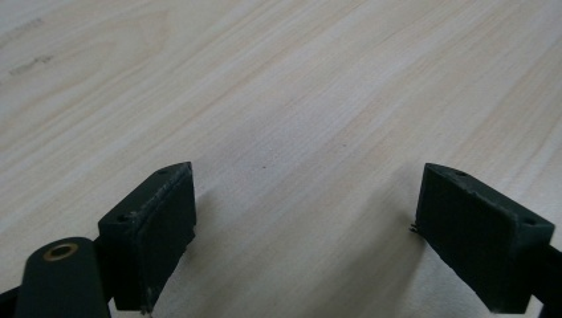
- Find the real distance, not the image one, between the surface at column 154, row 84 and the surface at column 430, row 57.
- 13.0 cm
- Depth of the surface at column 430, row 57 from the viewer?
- 13.7 cm
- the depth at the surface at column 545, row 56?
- 13.8 cm
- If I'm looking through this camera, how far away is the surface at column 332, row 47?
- 13.9 cm
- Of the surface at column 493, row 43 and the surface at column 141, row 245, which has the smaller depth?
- the surface at column 141, row 245
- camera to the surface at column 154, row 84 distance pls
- 12.9 cm
